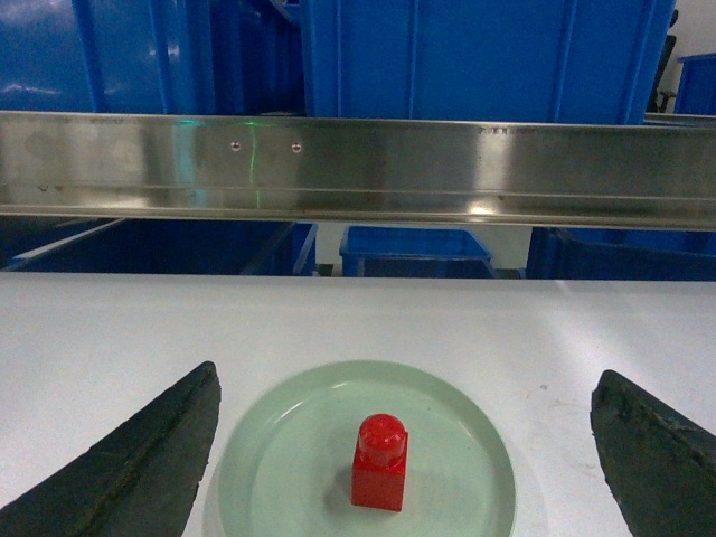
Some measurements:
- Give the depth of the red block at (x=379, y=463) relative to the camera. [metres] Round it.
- around 0.26m
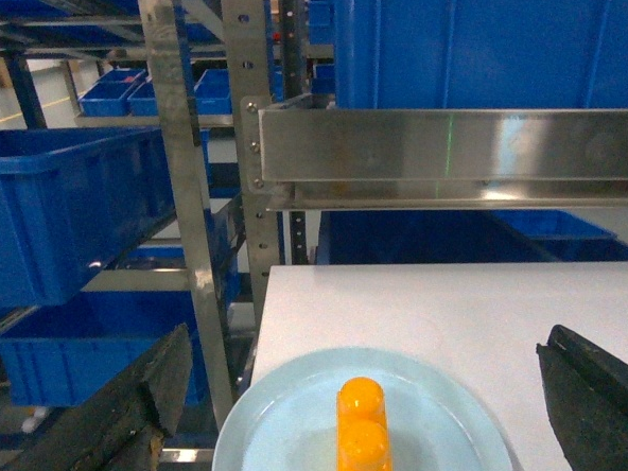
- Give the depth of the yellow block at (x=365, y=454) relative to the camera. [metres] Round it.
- around 0.22m
